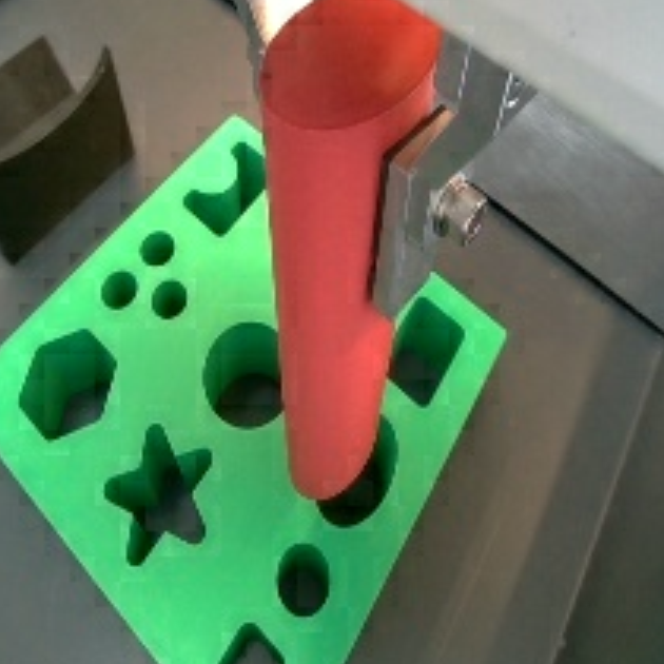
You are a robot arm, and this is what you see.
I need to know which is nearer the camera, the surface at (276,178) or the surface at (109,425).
The surface at (276,178)
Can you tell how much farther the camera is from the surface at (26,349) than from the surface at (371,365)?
9.1 centimetres
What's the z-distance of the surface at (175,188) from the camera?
33.5 centimetres
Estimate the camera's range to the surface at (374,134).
12.5 centimetres
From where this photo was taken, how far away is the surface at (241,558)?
24.4 centimetres
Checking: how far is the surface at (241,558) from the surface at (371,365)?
11.2 centimetres
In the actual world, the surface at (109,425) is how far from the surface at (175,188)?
13.3 centimetres
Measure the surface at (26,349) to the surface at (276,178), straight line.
21.7 centimetres
